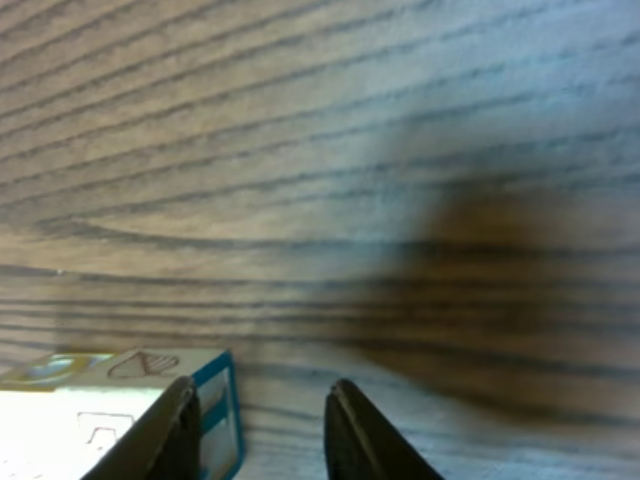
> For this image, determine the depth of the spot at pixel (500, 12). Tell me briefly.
9.8 cm.
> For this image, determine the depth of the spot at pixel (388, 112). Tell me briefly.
10.6 cm.
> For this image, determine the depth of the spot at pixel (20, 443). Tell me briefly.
10.5 cm.
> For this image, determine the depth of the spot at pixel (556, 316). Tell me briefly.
10.2 cm.
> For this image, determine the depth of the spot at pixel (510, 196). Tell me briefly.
10.2 cm.
